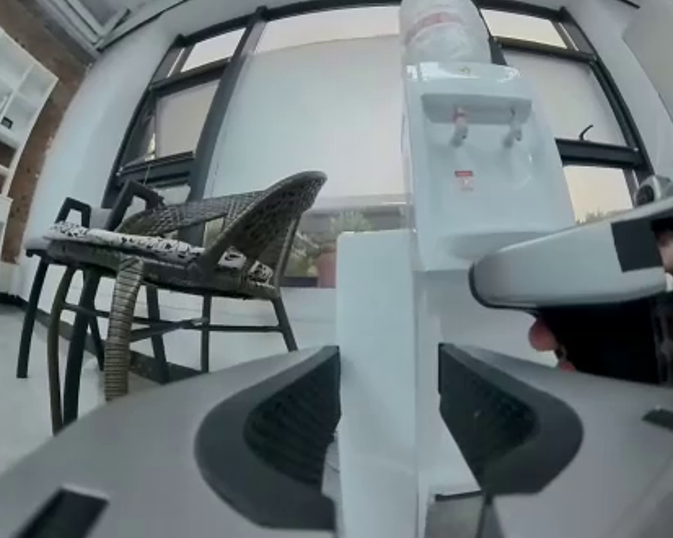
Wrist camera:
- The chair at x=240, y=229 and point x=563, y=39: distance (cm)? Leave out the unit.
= 259.1
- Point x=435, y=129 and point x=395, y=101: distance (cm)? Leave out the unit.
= 94.1
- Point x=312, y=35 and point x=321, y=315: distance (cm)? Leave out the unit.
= 193.5
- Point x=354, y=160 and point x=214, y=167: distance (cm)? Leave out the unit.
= 82.3
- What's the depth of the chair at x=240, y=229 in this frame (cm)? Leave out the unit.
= 31.1
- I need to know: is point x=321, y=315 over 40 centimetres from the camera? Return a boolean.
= True
